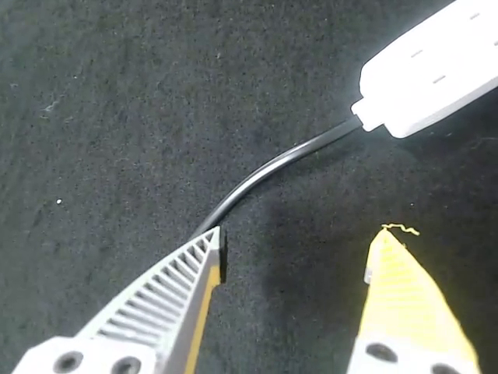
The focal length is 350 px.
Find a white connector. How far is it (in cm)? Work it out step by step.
Position in the image: (441, 65)
Edges: (409, 31), (458, 109)
Apparent span = √((458 - 409)² + (109 - 31)²) = 92 px
Actual span ≈ 3.1 cm
Depth = focal length × actual span / apparent span = 350 × 3.1 / 92 = 11.8 cm
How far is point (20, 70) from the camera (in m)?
0.194
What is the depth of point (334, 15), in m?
0.150
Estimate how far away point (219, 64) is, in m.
0.161
